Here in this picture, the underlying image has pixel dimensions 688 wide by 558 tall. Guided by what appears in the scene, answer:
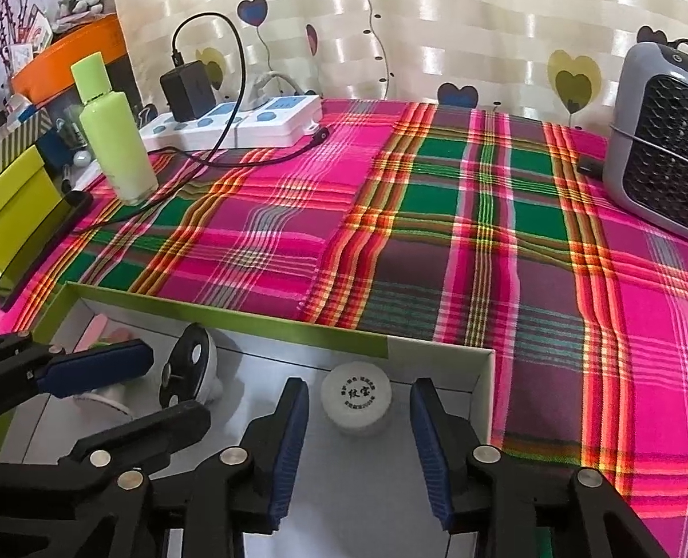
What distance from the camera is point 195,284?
202 mm

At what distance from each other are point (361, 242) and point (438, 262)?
0.046m

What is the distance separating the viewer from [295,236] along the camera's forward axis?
0.694ft

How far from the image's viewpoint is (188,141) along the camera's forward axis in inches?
13.16

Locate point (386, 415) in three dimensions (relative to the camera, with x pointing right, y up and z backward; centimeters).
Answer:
(1.5, -4.9, -11.8)

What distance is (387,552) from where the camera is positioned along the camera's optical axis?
0.098 m

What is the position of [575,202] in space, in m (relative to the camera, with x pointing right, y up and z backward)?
(0.165, 0.058, -0.209)

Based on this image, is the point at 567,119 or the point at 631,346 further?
the point at 567,119

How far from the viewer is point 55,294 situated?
225mm

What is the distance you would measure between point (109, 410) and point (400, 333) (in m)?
0.160

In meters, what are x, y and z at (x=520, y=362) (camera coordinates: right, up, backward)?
(0.079, -0.036, -0.141)

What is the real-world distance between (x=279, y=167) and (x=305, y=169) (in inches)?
0.98

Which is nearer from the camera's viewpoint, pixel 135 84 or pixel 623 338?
pixel 623 338

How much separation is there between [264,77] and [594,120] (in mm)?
365

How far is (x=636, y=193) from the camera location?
0.176 meters

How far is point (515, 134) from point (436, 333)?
23.6 cm

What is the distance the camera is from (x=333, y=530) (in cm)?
10.6

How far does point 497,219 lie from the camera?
20.5cm

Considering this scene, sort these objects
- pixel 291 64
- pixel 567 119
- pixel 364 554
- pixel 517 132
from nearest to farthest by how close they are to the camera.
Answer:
pixel 364 554
pixel 517 132
pixel 567 119
pixel 291 64

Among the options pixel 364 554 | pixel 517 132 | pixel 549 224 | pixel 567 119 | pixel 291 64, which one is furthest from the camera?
pixel 291 64

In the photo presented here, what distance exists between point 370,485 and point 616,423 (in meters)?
0.111

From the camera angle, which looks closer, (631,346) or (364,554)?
(364,554)

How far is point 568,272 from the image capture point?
0.169 m
